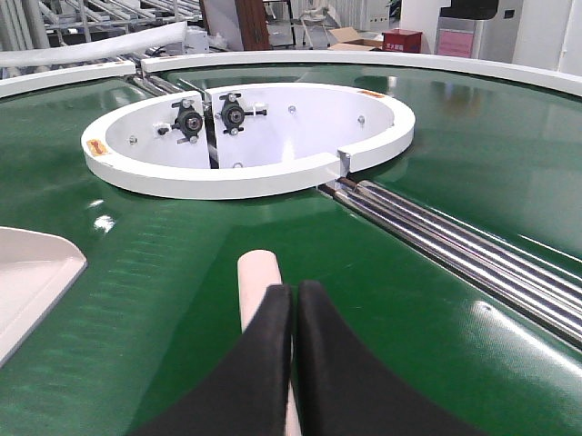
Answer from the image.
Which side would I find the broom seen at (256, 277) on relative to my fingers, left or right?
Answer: left
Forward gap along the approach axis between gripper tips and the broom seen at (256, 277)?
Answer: 25.7 centimeters
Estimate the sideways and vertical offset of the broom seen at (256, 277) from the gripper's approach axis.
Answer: left: 2.9 centimeters; down: 14.1 centimeters
